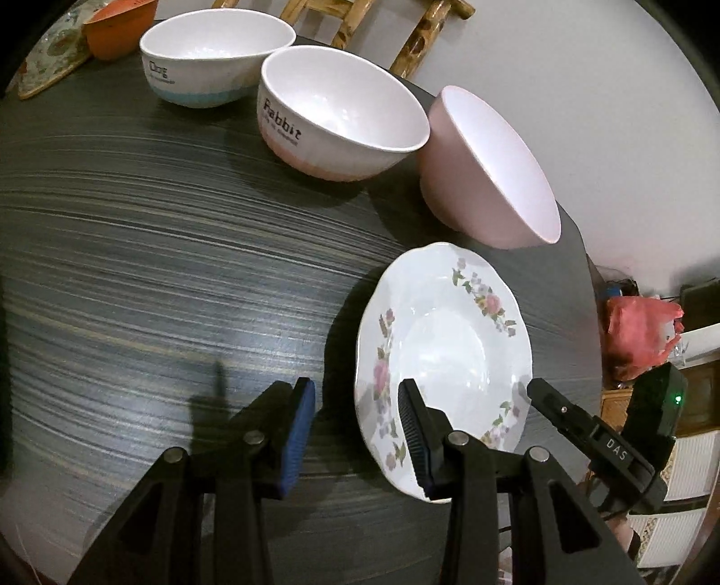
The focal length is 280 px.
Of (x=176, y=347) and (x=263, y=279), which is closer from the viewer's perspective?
(x=176, y=347)

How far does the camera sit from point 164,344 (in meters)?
0.115

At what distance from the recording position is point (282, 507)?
0.123m

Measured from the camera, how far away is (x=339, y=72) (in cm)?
15.0

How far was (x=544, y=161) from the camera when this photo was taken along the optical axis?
51.4 cm

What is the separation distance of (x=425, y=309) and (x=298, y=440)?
0.407 feet

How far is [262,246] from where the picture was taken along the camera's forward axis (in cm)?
15.1

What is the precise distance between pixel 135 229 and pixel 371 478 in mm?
206

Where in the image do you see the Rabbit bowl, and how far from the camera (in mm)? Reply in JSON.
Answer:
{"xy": [337, 117], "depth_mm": 178}

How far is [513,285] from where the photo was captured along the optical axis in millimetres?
269

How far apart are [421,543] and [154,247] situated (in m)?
0.276

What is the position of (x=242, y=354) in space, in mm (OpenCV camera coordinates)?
(-59, 23, 134)

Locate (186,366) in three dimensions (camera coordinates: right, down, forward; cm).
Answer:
(-8.5, 2.9, 11.9)

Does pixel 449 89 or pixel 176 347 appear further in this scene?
pixel 449 89

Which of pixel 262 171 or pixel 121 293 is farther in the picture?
pixel 262 171

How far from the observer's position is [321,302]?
0.161 metres

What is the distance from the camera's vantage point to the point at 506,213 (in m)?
0.144

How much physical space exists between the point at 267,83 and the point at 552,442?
46.4 centimetres
